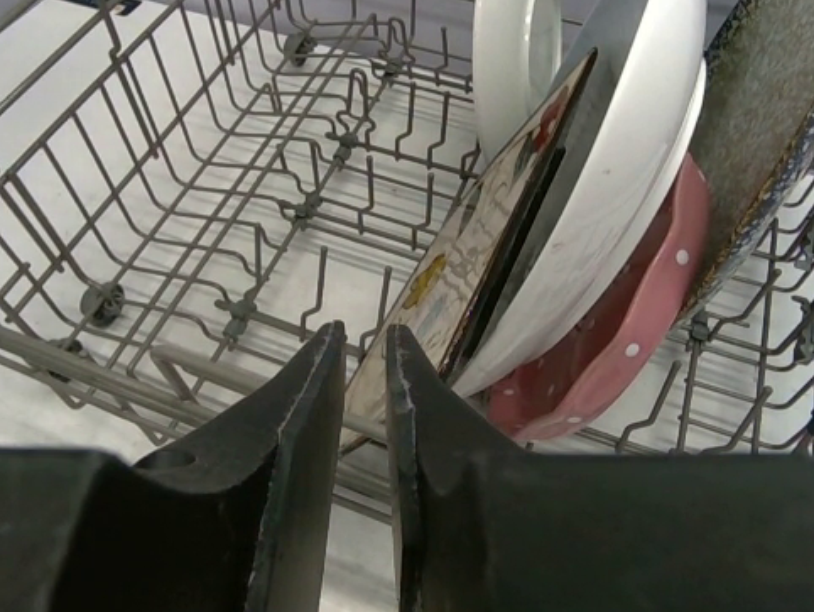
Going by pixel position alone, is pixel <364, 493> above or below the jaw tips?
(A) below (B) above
(A)
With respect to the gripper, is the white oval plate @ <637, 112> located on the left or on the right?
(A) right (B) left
(A)
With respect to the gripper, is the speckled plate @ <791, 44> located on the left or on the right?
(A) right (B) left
(A)
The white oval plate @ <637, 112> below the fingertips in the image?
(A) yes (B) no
(B)
